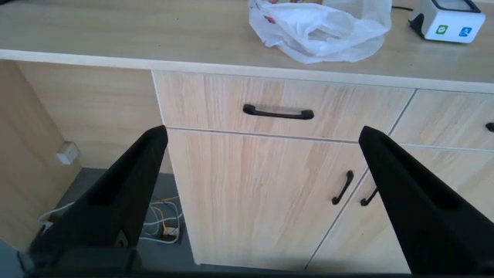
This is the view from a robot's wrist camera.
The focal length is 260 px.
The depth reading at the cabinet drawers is 0.46 m.
